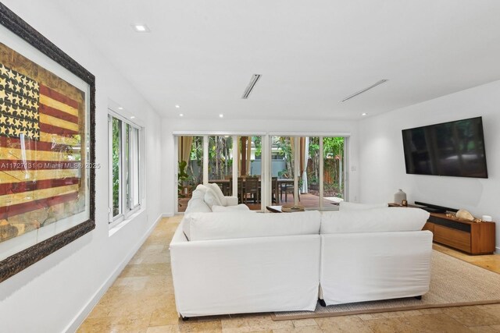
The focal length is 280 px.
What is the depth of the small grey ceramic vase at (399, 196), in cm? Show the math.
Endpoints: (400, 188), (400, 205)
True span ≈ 32.3 cm
Span in the image = 205 - 188 = 17 px
Distance = focal length × true span / span in the image = 280 × 32.3 / 17 = 532.0 cm
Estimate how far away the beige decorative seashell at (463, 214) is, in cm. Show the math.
Endpoints: (455, 214), (474, 218)
True span ≈ 28.6 cm
Span in the image = √((474 - 455)² + (218 - 214)²) = 19 px
Distance = focal length × true span / span in the image = 280 × 28.6 / 19 = 421.5 cm
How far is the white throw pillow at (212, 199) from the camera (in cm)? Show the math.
Endpoints: (204, 185), (217, 206)
True span ≈ 37.8 cm
Span in the image = √((217 - 204)² + (206 - 185)²) = 25 px
Distance = focal length × true span / span in the image = 280 × 37.8 / 25 = 423.4 cm
